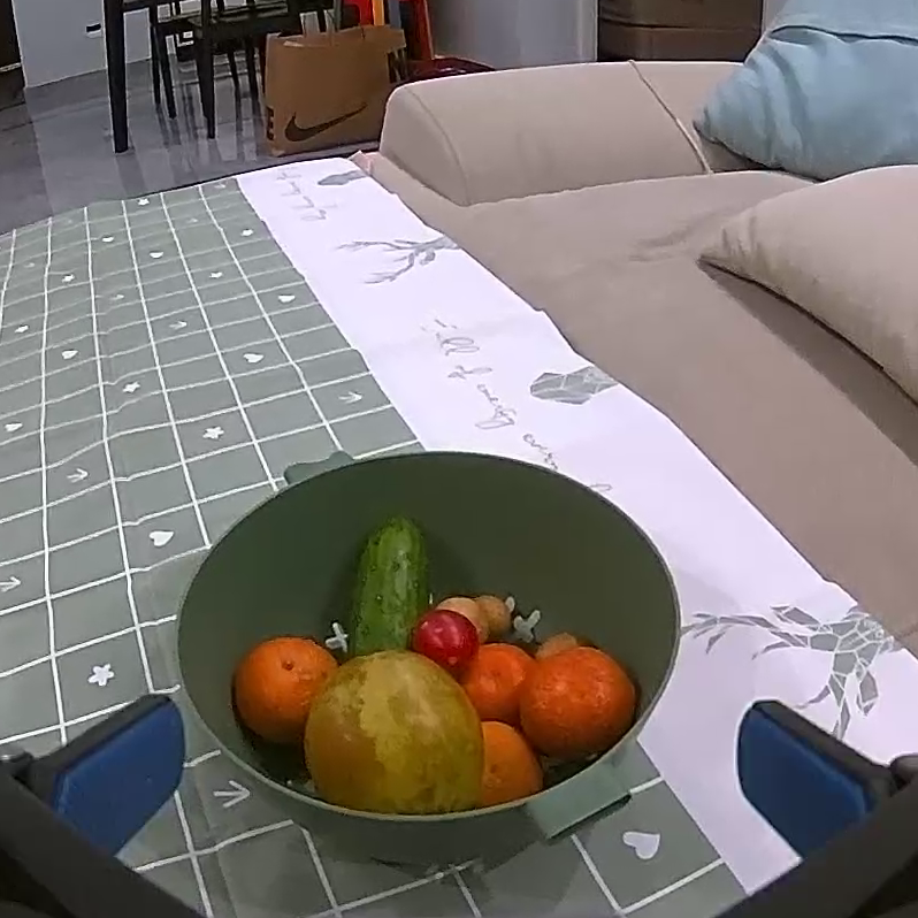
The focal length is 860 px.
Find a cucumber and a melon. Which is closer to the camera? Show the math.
Cucumber: at (391, 583), depth ~ 37.8 cm
Melon: at (395, 735), depth ~ 27.2 cm
Depths: 27.2 < 37.8
Answer: melon
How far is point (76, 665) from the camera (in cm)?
40.9
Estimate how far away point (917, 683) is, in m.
0.379
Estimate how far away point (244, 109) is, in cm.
304.4
